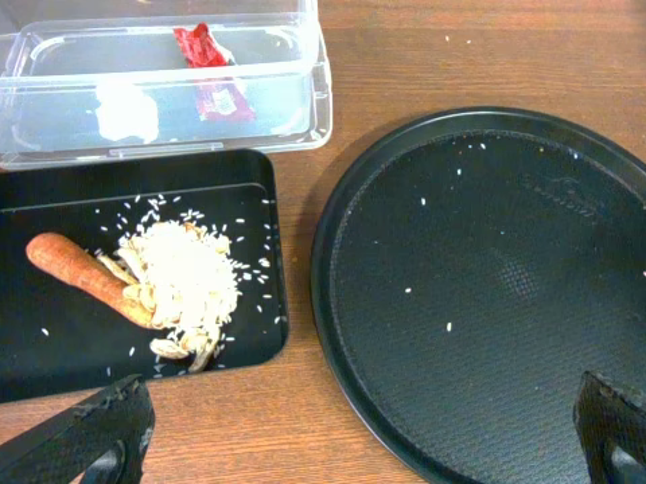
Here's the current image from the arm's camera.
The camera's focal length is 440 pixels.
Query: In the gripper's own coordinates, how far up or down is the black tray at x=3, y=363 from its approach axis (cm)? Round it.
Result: down: 15
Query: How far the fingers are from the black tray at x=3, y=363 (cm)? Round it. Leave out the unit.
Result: 36
